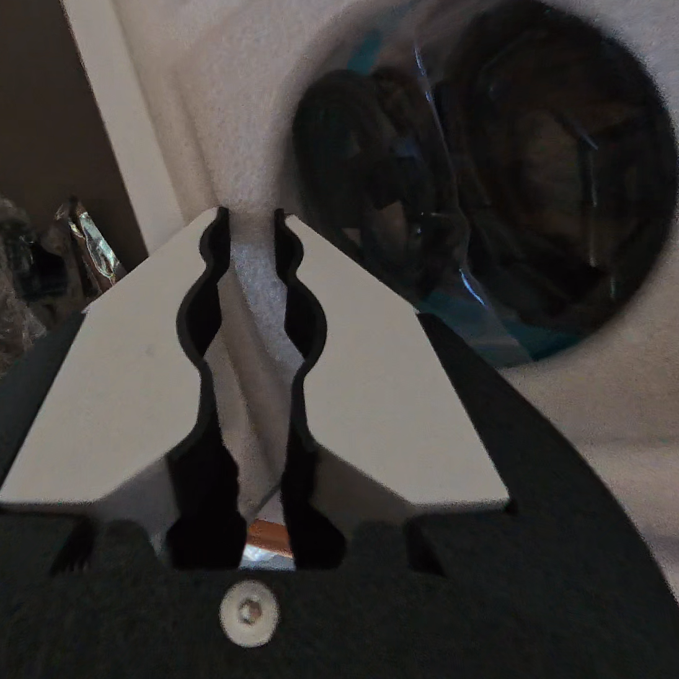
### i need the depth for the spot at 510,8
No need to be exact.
From the lens, the spot at 510,8 is about 11 cm away.

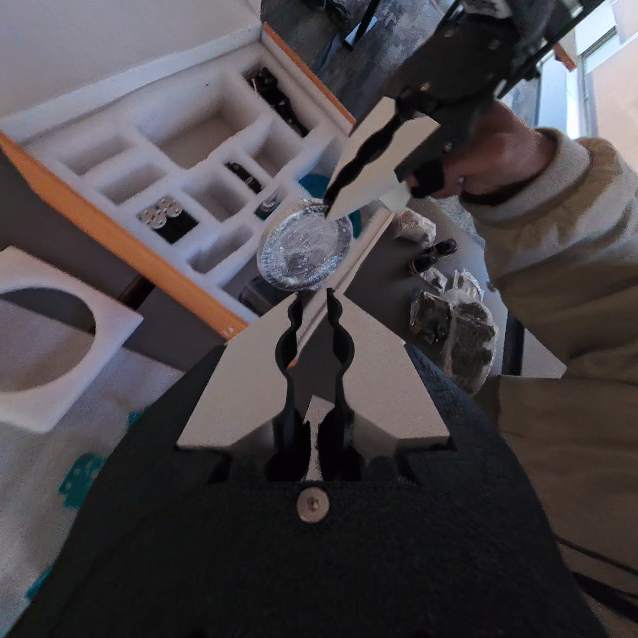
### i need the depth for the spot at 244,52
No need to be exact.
From the lens, the spot at 244,52 is about 33 cm away.

